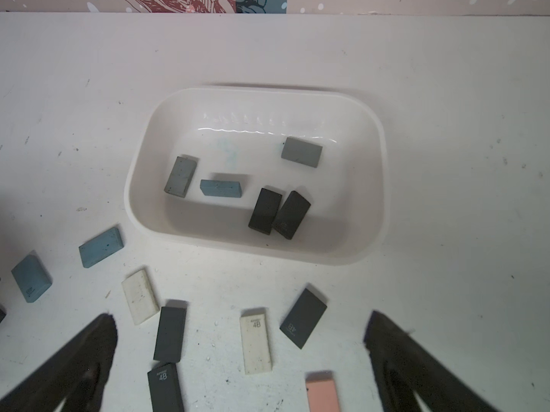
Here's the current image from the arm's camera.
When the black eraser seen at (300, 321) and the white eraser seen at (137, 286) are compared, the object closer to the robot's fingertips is the black eraser.
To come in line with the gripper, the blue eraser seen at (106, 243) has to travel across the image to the right.
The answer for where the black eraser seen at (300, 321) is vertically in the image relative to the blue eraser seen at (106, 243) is down.
